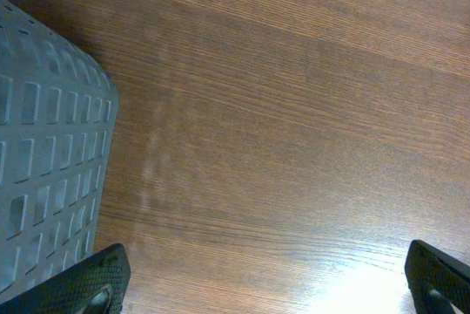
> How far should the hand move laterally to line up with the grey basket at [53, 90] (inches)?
left 6.1
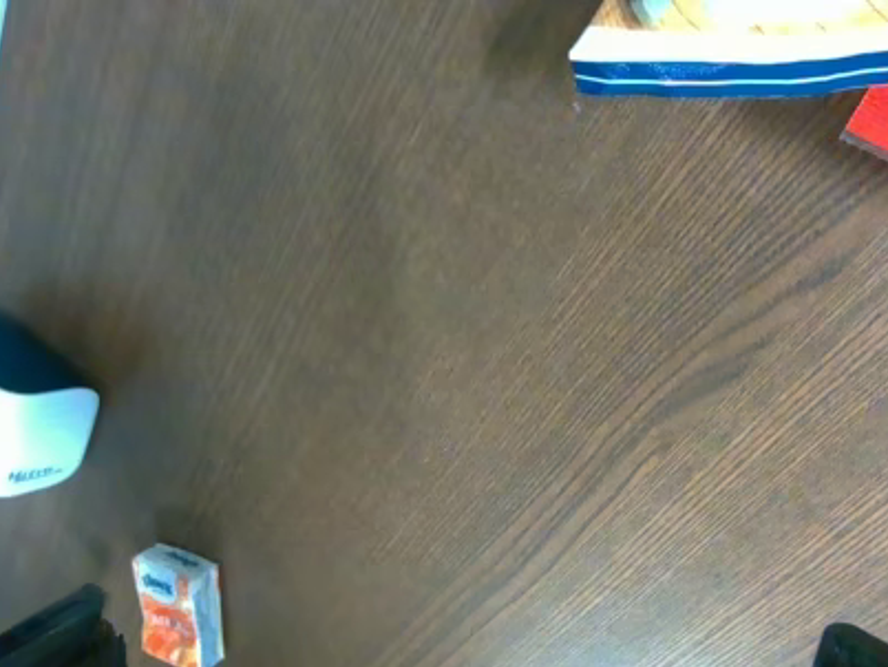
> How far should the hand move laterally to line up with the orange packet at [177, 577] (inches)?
left 7.2
